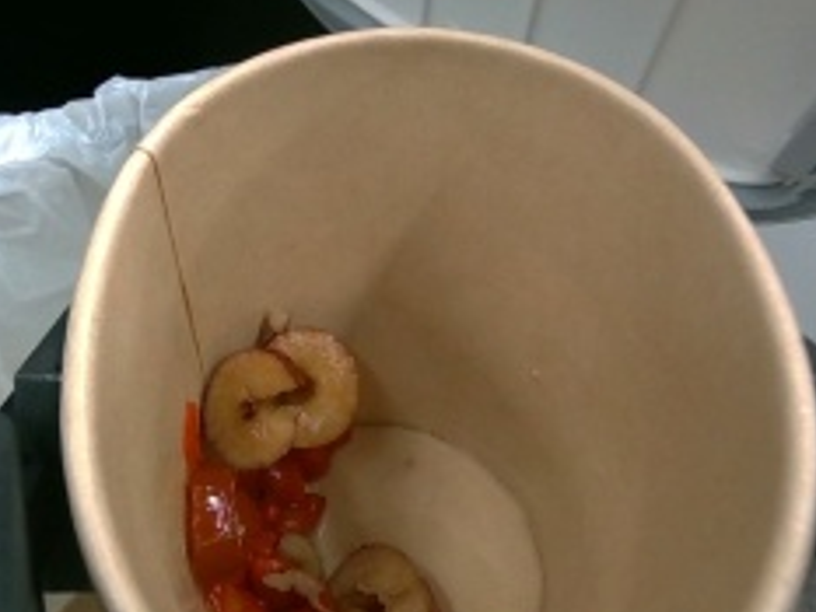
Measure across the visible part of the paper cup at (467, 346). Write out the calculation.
True size ~ 6.9 cm
Edges: (68, 346), (800, 346)
Apparent size = 800 - 68 = 732 px
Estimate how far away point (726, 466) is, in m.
0.076
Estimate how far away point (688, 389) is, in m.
0.085
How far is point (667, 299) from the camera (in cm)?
8.9
